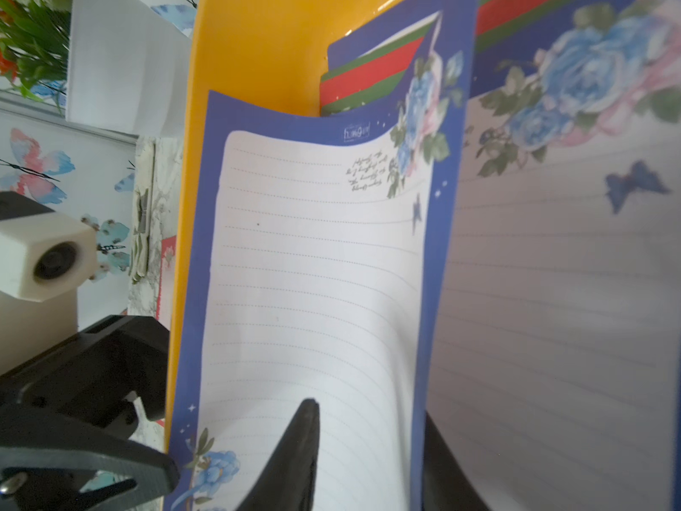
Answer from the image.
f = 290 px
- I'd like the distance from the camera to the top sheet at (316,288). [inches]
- Roughly 5.5 in
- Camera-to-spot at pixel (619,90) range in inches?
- Roughly 2.8 in
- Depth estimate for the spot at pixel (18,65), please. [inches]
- Roughly 9.4 in
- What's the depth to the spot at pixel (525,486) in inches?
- Roughly 3.3 in
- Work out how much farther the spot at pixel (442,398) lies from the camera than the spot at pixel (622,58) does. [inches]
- Roughly 1.3 in
